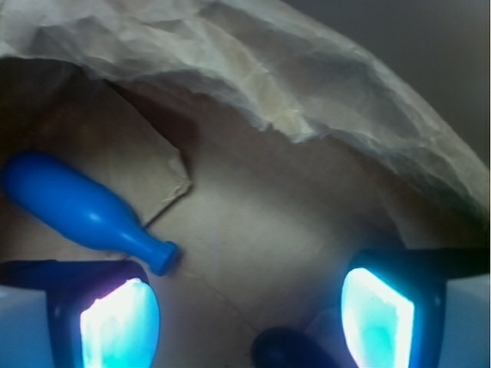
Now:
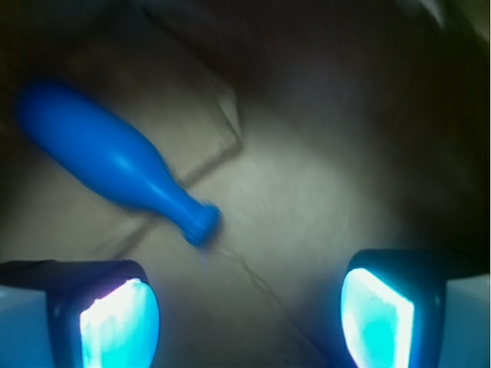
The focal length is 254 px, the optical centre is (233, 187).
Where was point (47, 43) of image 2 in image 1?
[21, 116]
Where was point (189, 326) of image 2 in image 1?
[166, 336]
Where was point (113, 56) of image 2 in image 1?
[79, 117]
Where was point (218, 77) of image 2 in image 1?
[168, 130]
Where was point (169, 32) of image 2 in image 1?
[124, 93]
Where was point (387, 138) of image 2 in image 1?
[303, 171]
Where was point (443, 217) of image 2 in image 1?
[356, 228]
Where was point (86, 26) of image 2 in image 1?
[52, 98]
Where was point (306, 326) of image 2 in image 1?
[258, 326]
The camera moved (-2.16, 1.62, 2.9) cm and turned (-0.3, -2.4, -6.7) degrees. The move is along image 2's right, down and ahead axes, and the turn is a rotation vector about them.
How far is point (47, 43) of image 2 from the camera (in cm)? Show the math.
In image 1: (21, 116)
Lens distortion: too large to triangulate
Depth by eye ≈ 12.0 cm
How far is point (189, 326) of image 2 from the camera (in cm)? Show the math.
In image 1: (166, 336)
Lens distortion: too large to triangulate
Depth by eye ≈ 11.6 cm
